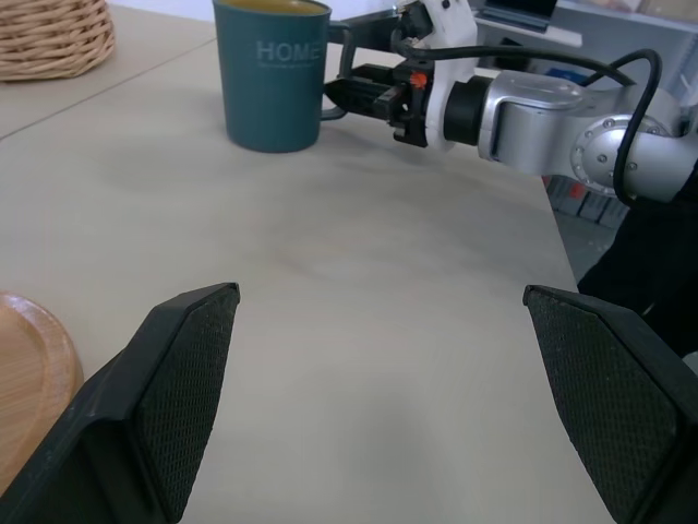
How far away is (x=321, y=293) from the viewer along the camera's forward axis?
217 mm

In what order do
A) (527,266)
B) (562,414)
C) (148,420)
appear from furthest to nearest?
(527,266), (562,414), (148,420)

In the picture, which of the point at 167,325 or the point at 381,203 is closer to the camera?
the point at 167,325

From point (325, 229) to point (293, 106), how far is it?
105 mm

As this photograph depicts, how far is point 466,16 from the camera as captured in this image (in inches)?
10.86

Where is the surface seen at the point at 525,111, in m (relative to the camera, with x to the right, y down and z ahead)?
(0.113, -0.098, 0.275)

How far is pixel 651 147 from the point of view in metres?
0.24

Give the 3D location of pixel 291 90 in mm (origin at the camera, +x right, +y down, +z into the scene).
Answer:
(-40, -120, 295)

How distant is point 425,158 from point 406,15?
11.1 centimetres

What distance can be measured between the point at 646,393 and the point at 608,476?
0.02 m

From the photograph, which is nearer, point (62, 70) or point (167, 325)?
point (167, 325)

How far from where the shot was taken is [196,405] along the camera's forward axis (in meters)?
0.08

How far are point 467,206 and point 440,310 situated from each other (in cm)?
11.0

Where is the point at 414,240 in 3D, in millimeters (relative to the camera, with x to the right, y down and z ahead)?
(40, -14, 261)

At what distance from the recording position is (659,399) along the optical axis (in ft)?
0.20

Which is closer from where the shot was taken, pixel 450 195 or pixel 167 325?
pixel 167 325

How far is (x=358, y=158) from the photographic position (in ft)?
1.10

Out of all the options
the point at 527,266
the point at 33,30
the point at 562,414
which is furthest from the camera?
the point at 33,30

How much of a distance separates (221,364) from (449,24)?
26.4 cm

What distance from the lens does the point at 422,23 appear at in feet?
0.88

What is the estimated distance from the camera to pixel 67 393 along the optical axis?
149 millimetres

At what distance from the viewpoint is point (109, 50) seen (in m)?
0.44
